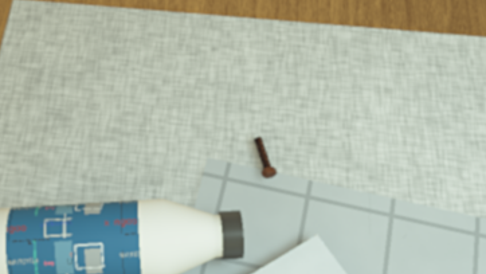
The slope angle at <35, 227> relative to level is 5°.
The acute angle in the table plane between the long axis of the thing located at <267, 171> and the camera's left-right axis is 74°.
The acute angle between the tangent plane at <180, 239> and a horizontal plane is 33°.
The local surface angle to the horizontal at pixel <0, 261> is 38°.
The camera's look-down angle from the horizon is 59°.
